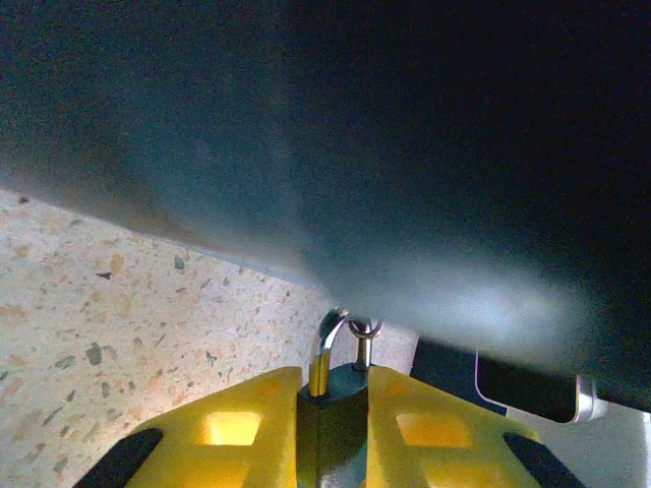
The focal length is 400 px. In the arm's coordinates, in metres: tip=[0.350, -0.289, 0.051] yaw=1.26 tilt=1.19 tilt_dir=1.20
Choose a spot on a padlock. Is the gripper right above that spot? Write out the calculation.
Padlock: at (333, 401)
Where the gripper would land: (195, 343)
Error right in the image ≈ -0.009 m, ignoring height (the point only appears right of the landing spot because of the viewpoint)
Error up in the image ≈ 0.010 m, ignoring height (the point only appears below the landing spot because of the viewpoint)
Image right, in the arm's axes = (cos(yaw), sin(yaw)) = (cos(1.26), sin(1.26)) = (0.306, 0.952)
Image up, in the arm's axes = (-sin(yaw), cos(yaw)) = (-0.952, 0.306)
Move = error right × image right + error up × image up = -0.009 × (0.306, 0.952) + 0.010 × (-0.952, 0.306) = (-0.012, -0.006) m
Target = tip + move = (0.350, -0.289) + (-0.012, -0.006) = (0.338, -0.295) m
Length of the move = √((-0.012)² + (-0.006)²) = 0.013 m
Lined up (within 0.02 m)? 0.013 < 0.02, so yes
